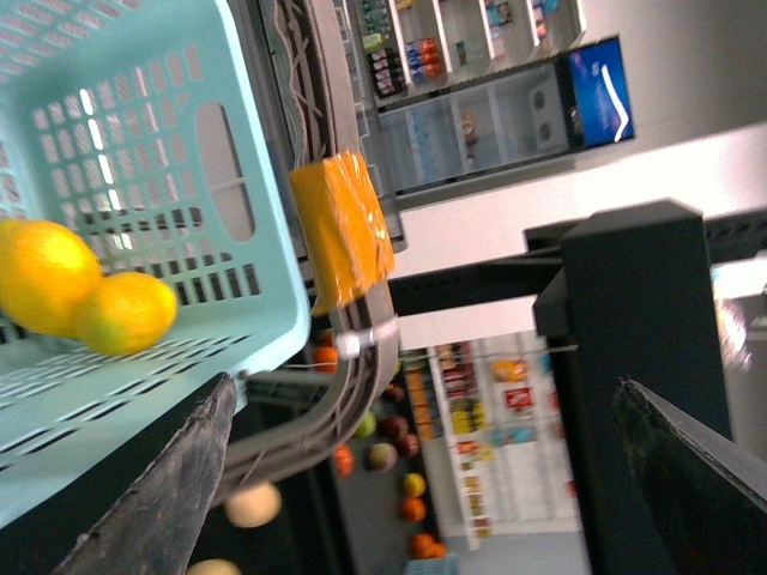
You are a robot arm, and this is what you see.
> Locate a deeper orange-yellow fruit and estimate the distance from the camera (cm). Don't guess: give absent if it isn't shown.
x=42, y=274, 31 cm
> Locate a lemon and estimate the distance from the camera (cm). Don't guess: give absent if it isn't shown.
x=126, y=314, 32 cm
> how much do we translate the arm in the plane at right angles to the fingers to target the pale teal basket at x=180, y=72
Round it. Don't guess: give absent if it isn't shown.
left 16 cm, up 3 cm
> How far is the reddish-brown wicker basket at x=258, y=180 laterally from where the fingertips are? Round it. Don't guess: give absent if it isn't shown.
absent
